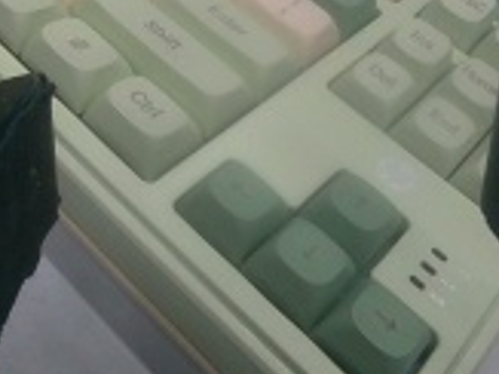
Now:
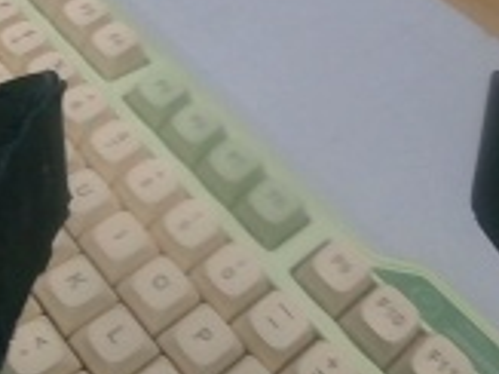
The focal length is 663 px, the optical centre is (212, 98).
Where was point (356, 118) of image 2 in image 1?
out of view
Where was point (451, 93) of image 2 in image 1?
out of view
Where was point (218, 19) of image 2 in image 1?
out of view
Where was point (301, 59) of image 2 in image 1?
out of view
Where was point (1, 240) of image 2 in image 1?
on the gripper
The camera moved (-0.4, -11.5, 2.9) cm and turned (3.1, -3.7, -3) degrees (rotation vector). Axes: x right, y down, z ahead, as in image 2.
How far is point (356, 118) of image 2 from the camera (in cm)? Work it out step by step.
In image 1: out of view, so can't triangulate
Depth by eye ≈ 30.2 cm
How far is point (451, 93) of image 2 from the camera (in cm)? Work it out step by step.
In image 1: out of view, so can't triangulate
Depth by eye ≈ 33.3 cm
